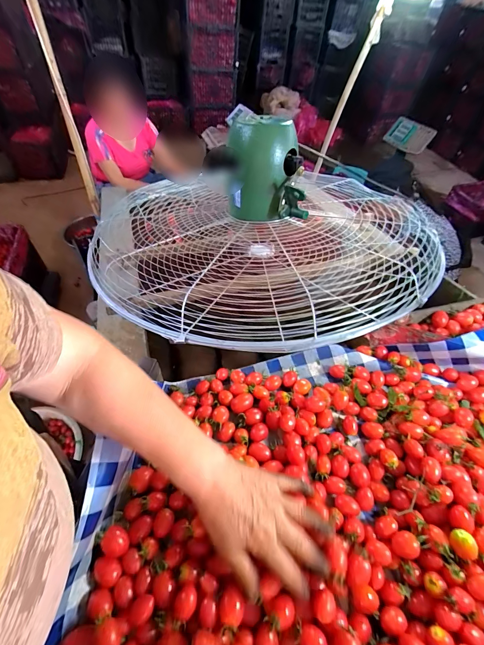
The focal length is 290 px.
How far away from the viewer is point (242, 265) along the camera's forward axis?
718 mm

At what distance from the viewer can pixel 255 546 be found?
0.309 m

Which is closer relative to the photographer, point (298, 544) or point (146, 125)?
point (298, 544)

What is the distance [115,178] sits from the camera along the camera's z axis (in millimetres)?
1683

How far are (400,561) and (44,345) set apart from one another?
44.9 cm

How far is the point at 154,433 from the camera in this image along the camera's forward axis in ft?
0.965

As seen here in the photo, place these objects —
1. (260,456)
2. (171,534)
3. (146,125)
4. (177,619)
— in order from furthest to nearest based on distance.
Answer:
(146,125)
(260,456)
(171,534)
(177,619)

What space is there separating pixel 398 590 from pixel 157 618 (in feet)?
0.878

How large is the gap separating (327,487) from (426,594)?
140 mm

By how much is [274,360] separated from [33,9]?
127.0 cm

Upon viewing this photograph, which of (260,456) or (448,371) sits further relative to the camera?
(448,371)

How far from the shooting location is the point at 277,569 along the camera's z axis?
306 millimetres

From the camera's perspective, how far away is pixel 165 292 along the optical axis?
2.047 feet

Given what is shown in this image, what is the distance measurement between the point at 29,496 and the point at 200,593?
10.04 inches

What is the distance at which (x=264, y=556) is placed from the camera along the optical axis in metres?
0.308

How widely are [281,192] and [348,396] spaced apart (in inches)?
15.69

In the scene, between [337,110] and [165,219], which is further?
[337,110]

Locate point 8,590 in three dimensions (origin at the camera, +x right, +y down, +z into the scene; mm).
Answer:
(-119, 136, 149)

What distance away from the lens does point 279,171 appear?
22.49 inches

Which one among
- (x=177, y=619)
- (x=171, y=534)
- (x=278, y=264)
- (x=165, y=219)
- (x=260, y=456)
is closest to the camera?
(x=177, y=619)

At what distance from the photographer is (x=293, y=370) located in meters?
0.524

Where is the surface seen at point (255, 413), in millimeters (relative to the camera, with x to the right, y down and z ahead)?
(21, 144, 463)

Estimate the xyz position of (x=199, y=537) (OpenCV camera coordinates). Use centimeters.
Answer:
(-5.0, 25.3, 34.5)
